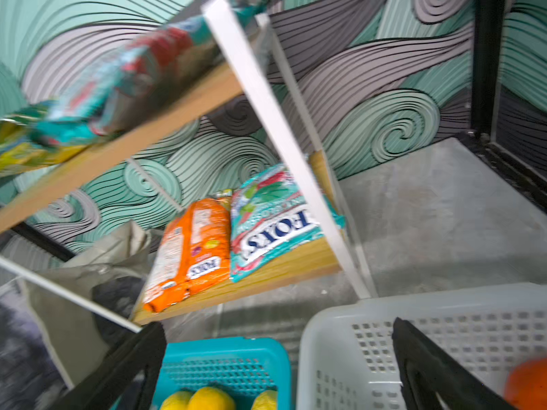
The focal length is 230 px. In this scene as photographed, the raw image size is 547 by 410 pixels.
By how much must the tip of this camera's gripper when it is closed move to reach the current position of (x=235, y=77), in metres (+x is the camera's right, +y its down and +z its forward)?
(-0.020, -0.113, 0.028)

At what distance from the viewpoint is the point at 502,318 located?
0.644 ft

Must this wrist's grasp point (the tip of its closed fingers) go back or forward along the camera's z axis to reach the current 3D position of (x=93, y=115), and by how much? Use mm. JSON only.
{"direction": "forward", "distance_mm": 31}

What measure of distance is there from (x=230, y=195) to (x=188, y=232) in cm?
7.9

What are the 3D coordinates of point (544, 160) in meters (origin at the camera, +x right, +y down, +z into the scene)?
(0.445, -0.069, 0.372)

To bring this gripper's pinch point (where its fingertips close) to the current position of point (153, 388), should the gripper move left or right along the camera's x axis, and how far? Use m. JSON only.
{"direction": "left", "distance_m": 0.045}

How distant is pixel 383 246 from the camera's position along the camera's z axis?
38.5 centimetres

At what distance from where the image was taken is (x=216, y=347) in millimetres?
280

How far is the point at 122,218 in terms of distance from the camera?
0.694 m

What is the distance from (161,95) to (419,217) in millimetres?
410

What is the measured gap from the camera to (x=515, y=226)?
0.314 metres

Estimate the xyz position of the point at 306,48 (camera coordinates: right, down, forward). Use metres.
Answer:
(0.061, -0.273, 0.425)

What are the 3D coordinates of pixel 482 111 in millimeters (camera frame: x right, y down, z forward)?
(419, -175, 455)

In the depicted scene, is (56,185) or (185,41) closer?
(185,41)

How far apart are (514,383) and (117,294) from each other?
56.4cm

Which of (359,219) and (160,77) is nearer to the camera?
(160,77)

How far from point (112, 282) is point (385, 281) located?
473mm

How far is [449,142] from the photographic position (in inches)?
18.42

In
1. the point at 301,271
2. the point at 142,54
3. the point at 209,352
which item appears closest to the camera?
the point at 142,54

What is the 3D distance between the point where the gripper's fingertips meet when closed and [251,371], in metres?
0.236

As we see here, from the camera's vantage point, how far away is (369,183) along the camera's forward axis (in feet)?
1.628

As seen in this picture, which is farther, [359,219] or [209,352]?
[359,219]

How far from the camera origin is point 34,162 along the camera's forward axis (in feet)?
0.596

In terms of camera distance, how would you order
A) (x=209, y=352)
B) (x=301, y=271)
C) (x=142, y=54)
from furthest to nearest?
(x=209, y=352), (x=301, y=271), (x=142, y=54)

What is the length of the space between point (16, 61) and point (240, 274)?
1.925ft

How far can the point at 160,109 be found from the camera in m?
0.141

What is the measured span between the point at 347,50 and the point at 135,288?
0.601 meters
